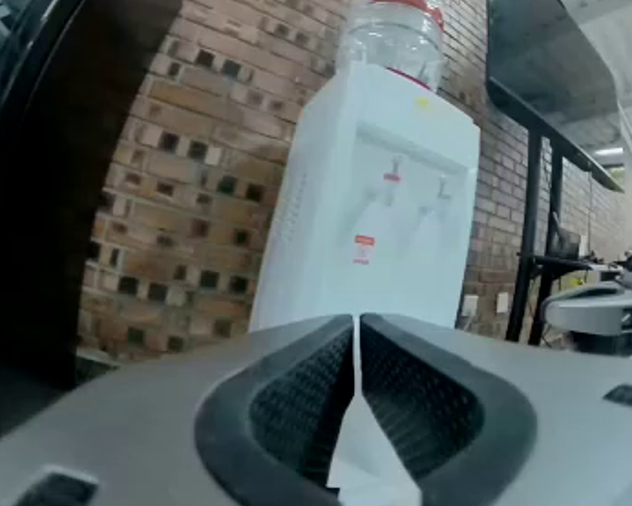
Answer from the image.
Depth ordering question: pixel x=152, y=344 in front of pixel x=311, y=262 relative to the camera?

No.

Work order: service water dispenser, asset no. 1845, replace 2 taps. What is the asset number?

1845

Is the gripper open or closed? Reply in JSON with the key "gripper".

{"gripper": "closed"}

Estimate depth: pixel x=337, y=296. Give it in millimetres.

421 millimeters.

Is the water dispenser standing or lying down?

Standing upright

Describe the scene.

A white water dispenser with a clear bottle on top stands in front of a brown patterned brick wall. There is a dark object on the left and a large screen-like panel on a black stand on the right. A gripper with dark, textured fingers is in the foreground.

